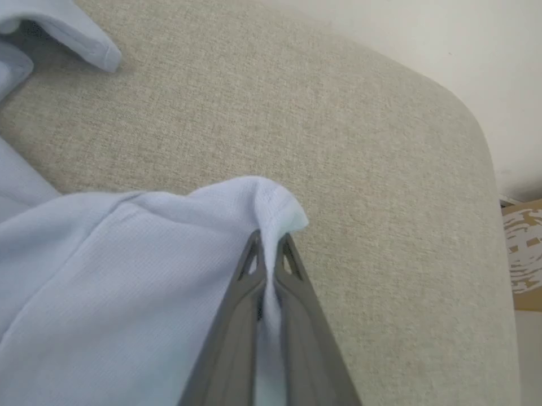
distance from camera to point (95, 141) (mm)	132
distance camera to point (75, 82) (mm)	138
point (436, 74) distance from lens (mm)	379
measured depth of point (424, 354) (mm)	165
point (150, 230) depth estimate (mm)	113
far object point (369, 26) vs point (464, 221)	point (369, 26)
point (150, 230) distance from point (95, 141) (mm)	57
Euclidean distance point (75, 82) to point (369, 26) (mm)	332
